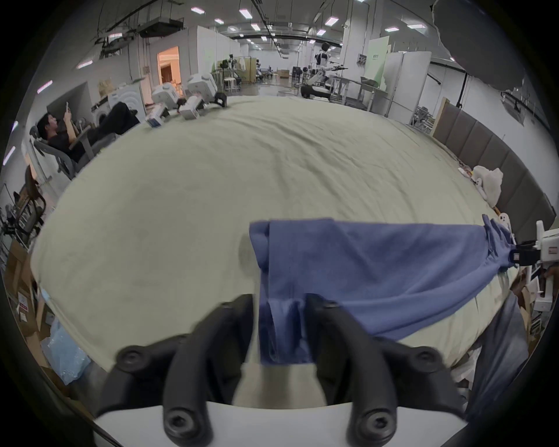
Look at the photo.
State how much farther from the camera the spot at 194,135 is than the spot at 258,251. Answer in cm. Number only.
21.1
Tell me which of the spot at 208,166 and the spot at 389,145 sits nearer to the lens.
spot at 208,166
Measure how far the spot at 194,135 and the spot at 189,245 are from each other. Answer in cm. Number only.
35.2
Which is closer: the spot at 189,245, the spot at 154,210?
spot at 189,245
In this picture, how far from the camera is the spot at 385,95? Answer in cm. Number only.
232.3
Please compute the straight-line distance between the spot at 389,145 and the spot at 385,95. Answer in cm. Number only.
365.4
